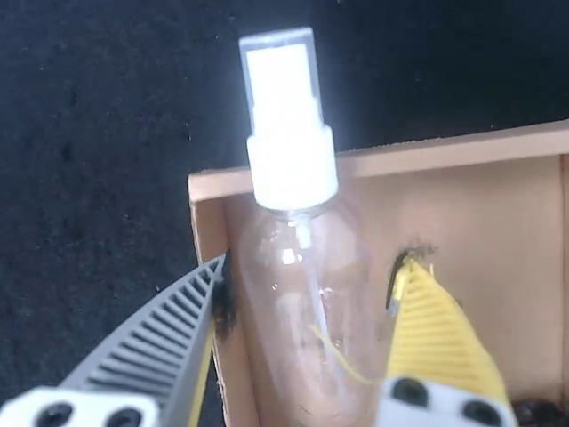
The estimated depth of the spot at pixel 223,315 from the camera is 11.9 centimetres.
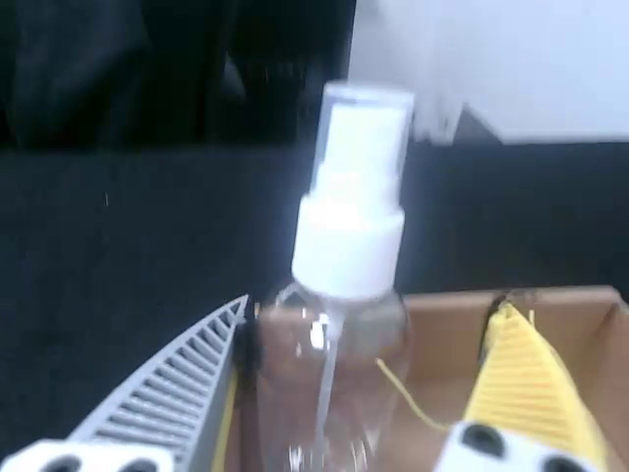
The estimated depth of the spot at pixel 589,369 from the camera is 19.5 centimetres.
